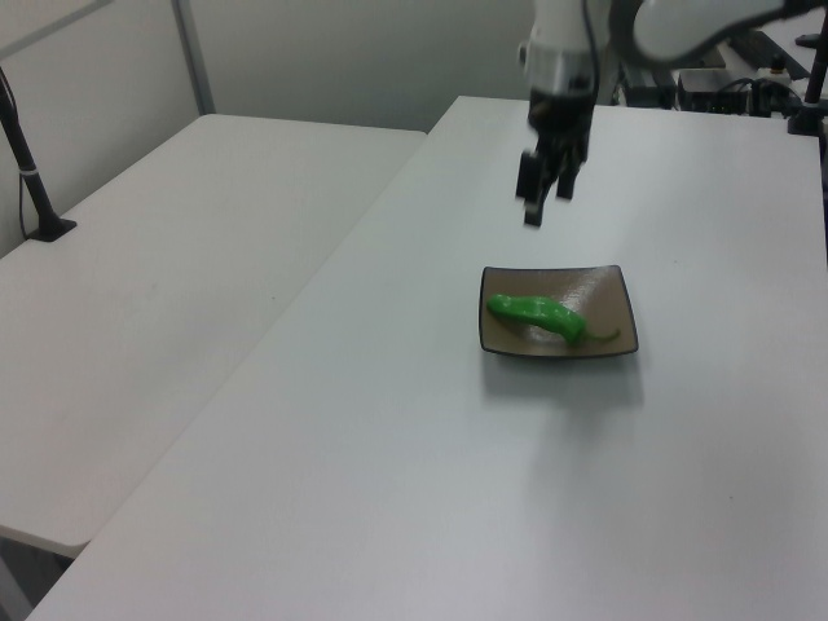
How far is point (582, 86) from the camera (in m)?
0.862
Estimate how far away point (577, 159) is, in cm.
98.4
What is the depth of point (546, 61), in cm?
86.4
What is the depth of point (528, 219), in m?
0.966
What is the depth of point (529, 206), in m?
0.955
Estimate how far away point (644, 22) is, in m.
0.737
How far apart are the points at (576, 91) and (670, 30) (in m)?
0.164
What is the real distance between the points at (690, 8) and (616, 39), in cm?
7.4
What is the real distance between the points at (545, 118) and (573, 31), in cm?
10.3
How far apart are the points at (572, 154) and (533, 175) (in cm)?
8.7
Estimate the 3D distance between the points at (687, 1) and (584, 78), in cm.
15.9
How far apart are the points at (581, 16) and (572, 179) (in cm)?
23.7
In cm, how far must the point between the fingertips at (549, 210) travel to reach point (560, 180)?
4.9
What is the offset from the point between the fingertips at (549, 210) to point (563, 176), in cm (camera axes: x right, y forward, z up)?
2.1, 1.5, 4.5
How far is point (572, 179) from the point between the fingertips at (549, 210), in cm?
5.3
